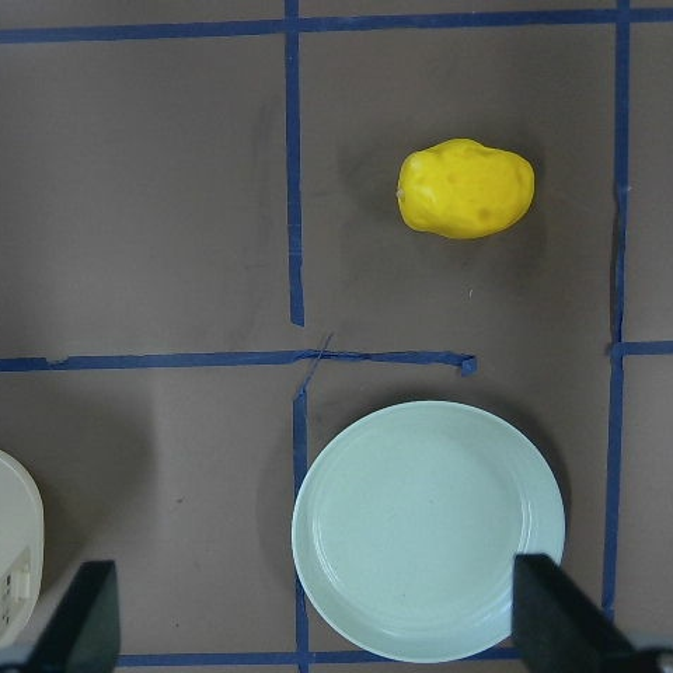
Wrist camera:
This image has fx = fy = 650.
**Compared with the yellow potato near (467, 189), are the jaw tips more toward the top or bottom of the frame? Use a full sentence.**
The jaw tips are nearer the bottom of the frame than the yellow potato near (467, 189).

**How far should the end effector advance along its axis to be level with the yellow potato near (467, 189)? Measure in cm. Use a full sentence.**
The approach depth from the fingertips to the yellow potato near (467, 189) is about 27.2 centimeters.

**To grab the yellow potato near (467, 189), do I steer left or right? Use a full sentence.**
To bring the tool in line with the yellow potato near (467, 189), nudge it right.

